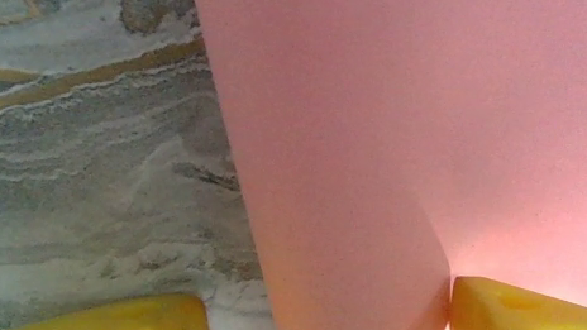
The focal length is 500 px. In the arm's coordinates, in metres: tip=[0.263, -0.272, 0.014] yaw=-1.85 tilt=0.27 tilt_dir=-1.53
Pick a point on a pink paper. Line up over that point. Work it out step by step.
Pink paper: at (451, 5)
Going straight down, the gripper lands at: (316, 306)
Offset right in the picture ≈ 0.021 m
Offset up in the picture ≈ 0.055 m
Picture right, in the arm's axes = (cos(yaw), sin(yaw)) = (cos(-1.85), sin(-1.85)) = (-0.276, -0.961)
Picture up, in the arm's axes = (-sin(yaw), cos(yaw)) = (0.961, -0.276)
Move = offset right × picture right + offset up × picture up = 0.021 × (-0.276, -0.961) + 0.055 × (0.961, -0.276) = (0.047, -0.035) m
Target = tip + move = (0.263, -0.272) + (0.047, -0.035) = (0.310, -0.307) m
Distance to move = √(0.047² + (-0.035)²) = 0.059 m
Lined up already (within 0.02 m)? 0.059 ≥ 0.02, so no
